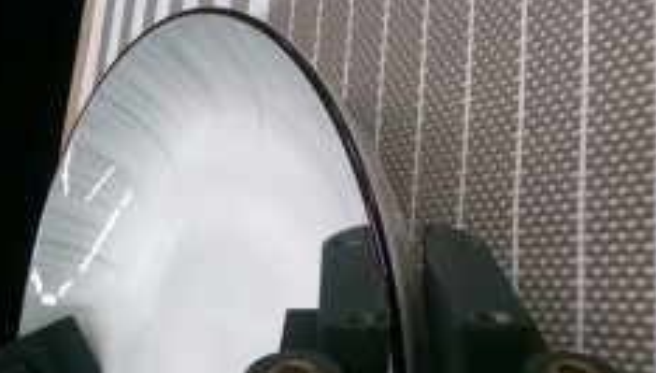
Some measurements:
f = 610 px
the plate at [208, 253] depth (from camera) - 0.176 metres.
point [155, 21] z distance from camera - 0.258 metres.
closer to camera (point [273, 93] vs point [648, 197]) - Point [648, 197].
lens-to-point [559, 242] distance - 0.107 metres.
